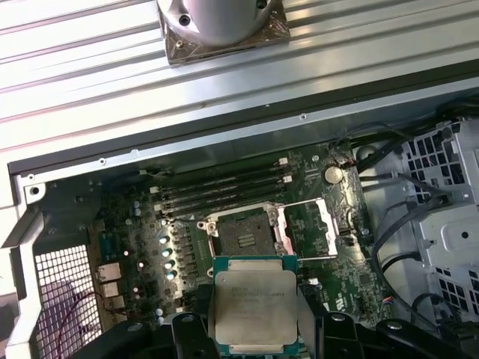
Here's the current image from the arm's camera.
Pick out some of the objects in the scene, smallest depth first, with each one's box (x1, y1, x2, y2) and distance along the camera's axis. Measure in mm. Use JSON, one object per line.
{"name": "round silver metal device", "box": [387, 322, 403, 330], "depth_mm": 105}
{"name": "round silver metal device", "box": [332, 313, 346, 322], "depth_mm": 114}
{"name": "metal CPU socket", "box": [214, 256, 298, 355], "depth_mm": 154}
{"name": "black cable", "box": [335, 122, 413, 146], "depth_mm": 318}
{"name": "black cable", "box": [410, 293, 461, 324], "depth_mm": 318}
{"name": "black cable", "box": [397, 173, 448, 195], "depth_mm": 321}
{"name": "round silver metal device", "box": [158, 0, 281, 46], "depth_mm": 336}
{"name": "black cable", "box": [382, 251, 421, 272], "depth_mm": 338}
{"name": "round silver metal device", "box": [324, 166, 344, 185], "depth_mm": 338}
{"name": "black RAM module slot", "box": [165, 186, 284, 218], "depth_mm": 341}
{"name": "green computer motherboard", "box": [91, 144, 384, 327], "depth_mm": 341}
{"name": "black RAM module slot", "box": [162, 177, 282, 206], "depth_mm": 343}
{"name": "black RAM module slot", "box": [160, 166, 287, 195], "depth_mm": 344}
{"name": "black cable", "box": [356, 139, 404, 174], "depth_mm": 353}

